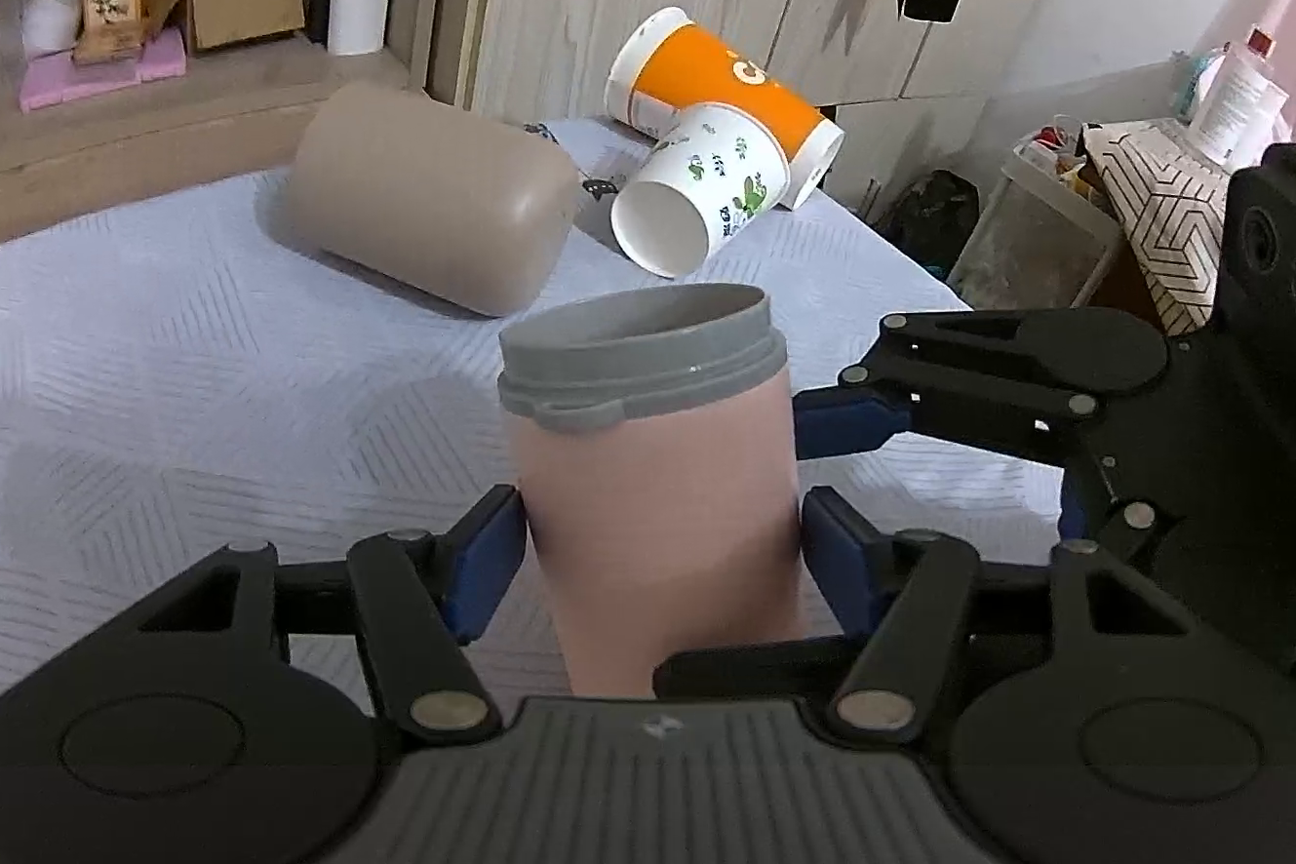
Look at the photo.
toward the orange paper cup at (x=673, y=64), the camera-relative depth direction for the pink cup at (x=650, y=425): farther
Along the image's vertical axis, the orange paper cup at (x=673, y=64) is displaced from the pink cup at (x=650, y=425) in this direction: up.
